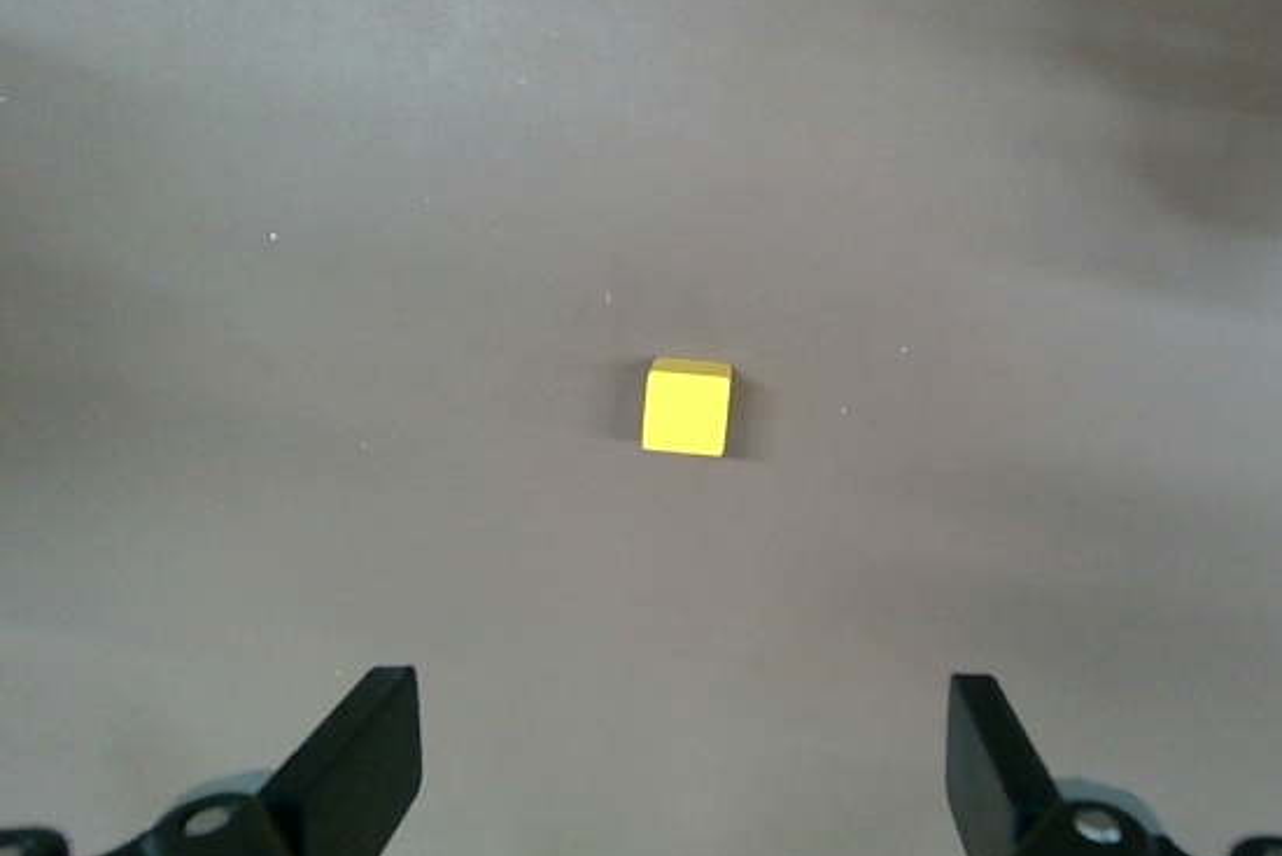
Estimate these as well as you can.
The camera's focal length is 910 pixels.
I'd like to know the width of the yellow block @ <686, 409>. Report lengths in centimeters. 5.0 centimeters
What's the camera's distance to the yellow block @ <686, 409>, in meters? 0.551 meters
